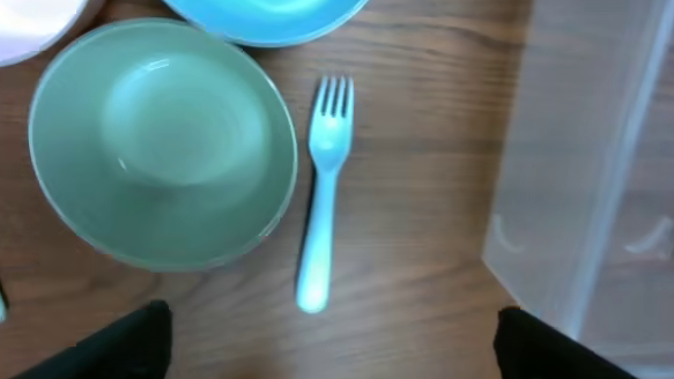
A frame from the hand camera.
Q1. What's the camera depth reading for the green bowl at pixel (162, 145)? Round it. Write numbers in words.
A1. Twenty-one centimetres.

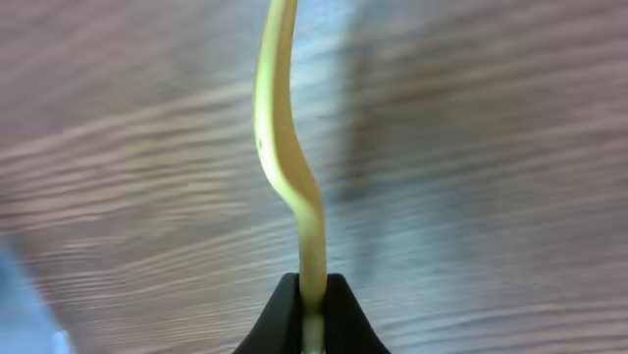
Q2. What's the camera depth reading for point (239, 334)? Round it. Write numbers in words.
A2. Twenty-two centimetres.

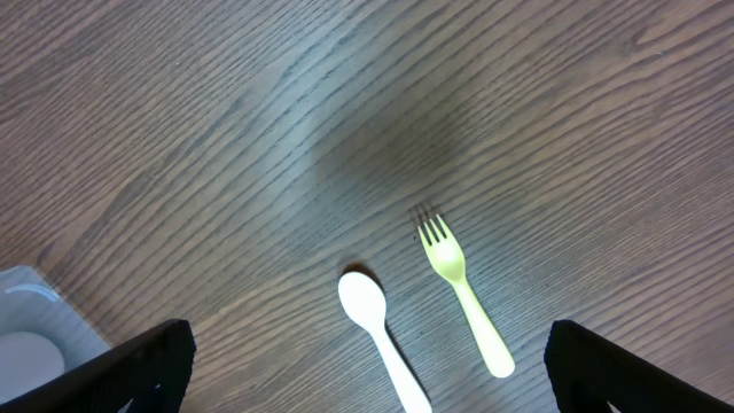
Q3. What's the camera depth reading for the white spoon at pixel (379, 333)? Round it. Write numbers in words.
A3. Thirty centimetres.

